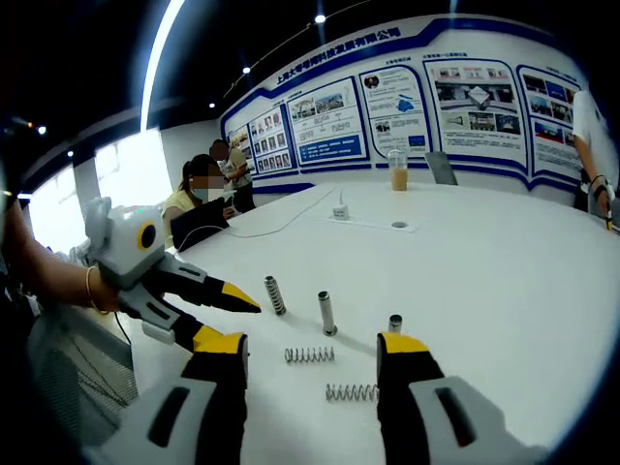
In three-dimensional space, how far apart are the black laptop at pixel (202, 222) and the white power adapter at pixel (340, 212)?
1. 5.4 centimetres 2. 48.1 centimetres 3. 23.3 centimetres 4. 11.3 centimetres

2

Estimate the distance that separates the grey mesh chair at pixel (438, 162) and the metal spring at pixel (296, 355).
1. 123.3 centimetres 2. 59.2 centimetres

1

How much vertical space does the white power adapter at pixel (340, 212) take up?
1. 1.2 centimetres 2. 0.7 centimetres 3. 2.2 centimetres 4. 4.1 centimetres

4

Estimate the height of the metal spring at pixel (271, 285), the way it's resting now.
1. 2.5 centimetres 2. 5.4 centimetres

2

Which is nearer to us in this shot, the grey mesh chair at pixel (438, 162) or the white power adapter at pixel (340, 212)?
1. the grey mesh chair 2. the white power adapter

2

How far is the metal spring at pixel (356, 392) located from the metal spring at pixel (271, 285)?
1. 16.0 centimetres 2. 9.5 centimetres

1

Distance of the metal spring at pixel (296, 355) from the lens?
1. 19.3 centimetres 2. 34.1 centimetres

1

